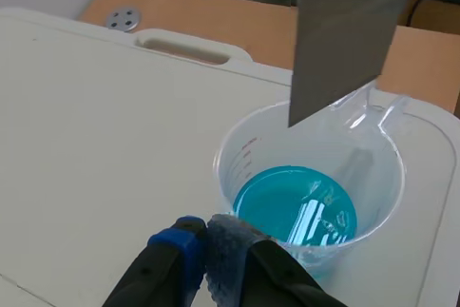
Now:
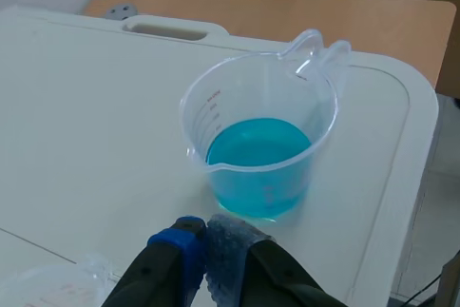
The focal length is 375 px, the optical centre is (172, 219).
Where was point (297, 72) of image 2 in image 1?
[352, 127]
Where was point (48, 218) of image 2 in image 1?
[43, 260]
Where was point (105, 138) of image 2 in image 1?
[112, 169]
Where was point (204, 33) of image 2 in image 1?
[226, 57]
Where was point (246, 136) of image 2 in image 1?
[277, 185]
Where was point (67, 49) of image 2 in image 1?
[70, 61]
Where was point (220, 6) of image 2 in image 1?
[230, 20]
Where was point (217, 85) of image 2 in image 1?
[255, 131]
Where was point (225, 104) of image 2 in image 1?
[260, 151]
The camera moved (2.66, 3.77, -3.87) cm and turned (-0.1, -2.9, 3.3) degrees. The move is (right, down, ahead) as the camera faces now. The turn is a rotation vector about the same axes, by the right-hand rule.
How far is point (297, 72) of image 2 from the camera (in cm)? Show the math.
Match in image 1: (352, 127)
Lens distortion: small
Corrected for the turn = (352, 127) rotated by (0.1, 2.9, -3.3) degrees = (370, 113)
Shift in x = 370 - 297 = 73 px
Pixels from centre = 370 - 172 = 198 px
Depth = (focal length * move right - pixels from centre * move ahead) / shift = (375 * 2.66 - 198 * (-3.87)) / 73 = (997.5 - (-766.26)) / 73 = 1763.76 / 73 = 24.2 cm
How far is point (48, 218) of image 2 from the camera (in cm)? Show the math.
Match in image 1: (43, 260)
Lens distortion: small
Corrected for the turn = (43, 260) rotated by (0.1, 2.9, -3.3) degrees = (66, 265)
Shift in y = 265 - 218 = 47 px
Pixels from centre = 265 - 219 = 46 px
Depth = (focal length * move down - pixels from centre * move ahead) / shift = (375 * 3.77 - 46 * (-3.87)) / 47 = (1413.75 - (-178.02)) / 47 = 1591.77 / 47 = 33.9 cm
